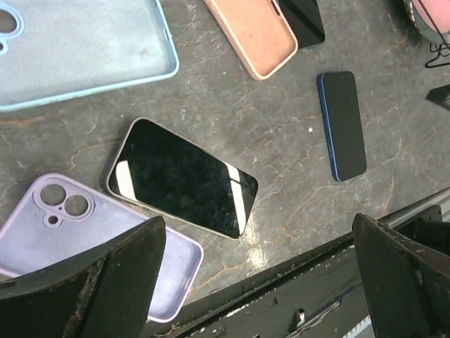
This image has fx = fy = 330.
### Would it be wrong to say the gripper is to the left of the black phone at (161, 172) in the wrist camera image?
yes

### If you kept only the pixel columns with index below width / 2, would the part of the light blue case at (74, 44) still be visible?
yes

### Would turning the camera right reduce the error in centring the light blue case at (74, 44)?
no

